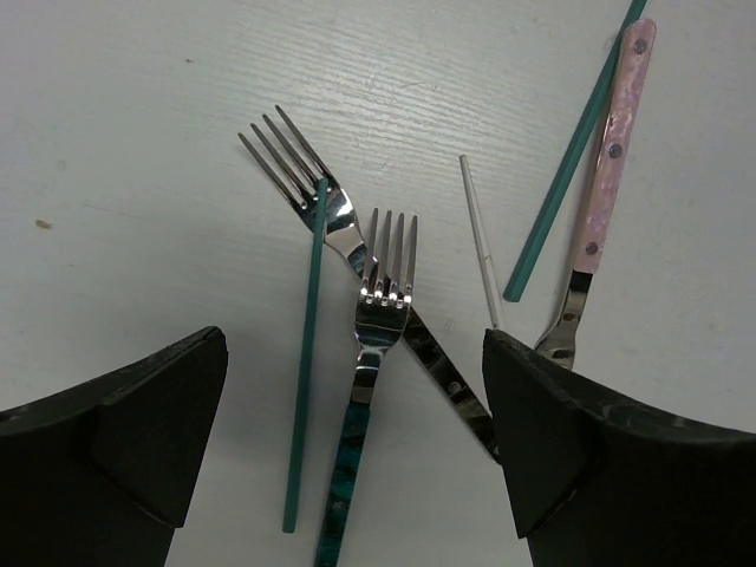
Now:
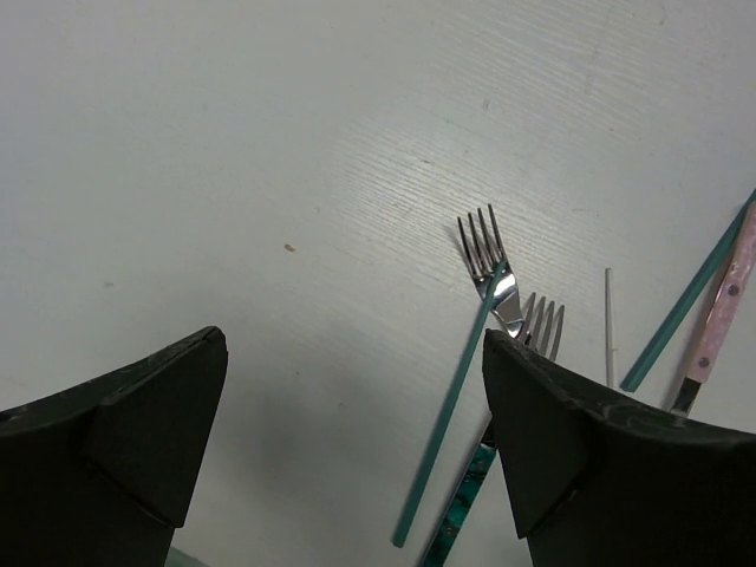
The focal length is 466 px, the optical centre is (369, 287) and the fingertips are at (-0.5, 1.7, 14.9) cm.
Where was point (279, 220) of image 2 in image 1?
[13, 189]
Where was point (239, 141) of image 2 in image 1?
out of view
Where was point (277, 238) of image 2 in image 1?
[21, 216]
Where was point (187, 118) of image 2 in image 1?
out of view
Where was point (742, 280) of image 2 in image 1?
[624, 135]
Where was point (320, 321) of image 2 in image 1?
[120, 308]
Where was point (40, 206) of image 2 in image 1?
out of view
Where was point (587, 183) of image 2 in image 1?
[415, 43]
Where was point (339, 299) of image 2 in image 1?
[132, 275]
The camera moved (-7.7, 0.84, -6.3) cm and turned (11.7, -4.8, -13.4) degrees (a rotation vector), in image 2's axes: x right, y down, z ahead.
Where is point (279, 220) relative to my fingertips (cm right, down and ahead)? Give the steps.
Same point in image 1: (13, 189)
Lens distortion: small
Without the rotation = (13, 189) rotated by (-11.7, 4.8, 13.4) degrees = (101, 219)
Shift in x = 101 - 279 = -178 px
Pixels from centre = 101 - 369 = -268 px
Depth = (focal length × move right - pixels from centre × move ahead) / shift = (466 × (-7.7) - (-268) × (-6.3)) / (-178) = (-3588.2 - 1688.4) / (-178) = -5276.6 / (-178) = 29.6 cm
Right of the camera = (x - centre x) × depth / focal length = (279 - 369) × 29.6 / 466 = -5.7 cm
Down from the camera = (y - centre y) × depth / focal length = (220 - 287) × 29.6 / 466 = -4.3 cm
Offset = (right, down, depth) - fingertips = (-5.7, -4.3, 29.6) - (-0.5, 1.7, 14.9) = (-5.2, -6.0, 14.7) cm
Would the fingertips close on that exact spot? no
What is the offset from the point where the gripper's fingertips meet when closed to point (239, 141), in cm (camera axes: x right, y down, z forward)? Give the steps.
Same point in image 1: out of view, so can't triangulate
Estimated depth ≈ 29.5 cm
Right of the camera ≈ -8.3 cm
Down from the camera ≈ -9.4 cm
Offset = (right, down, depth) - fingertips = (-8.3, -9.4, 29.5) - (-0.5, 1.7, 14.9) = (-7.8, -11.1, 14.6) cm
Would the fingertips close on that exact spot? no
